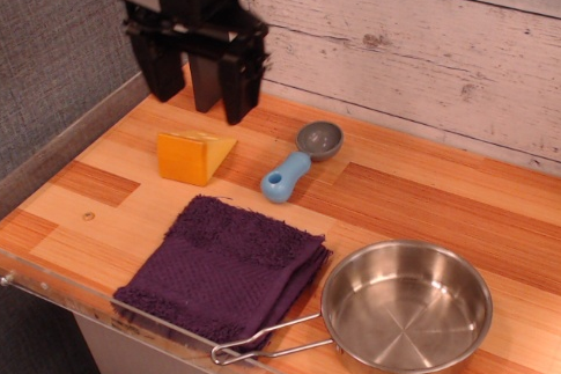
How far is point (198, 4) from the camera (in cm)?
39.1
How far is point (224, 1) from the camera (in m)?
0.413
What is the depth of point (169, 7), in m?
0.399
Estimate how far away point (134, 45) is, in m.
0.429
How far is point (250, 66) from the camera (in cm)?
40.8
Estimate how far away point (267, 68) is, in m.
0.411
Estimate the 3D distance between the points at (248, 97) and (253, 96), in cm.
0.5
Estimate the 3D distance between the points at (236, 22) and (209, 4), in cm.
2.0
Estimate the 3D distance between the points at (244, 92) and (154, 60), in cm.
6.0
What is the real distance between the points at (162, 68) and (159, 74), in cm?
0.5
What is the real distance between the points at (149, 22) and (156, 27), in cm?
0.5
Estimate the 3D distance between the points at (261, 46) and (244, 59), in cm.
1.2
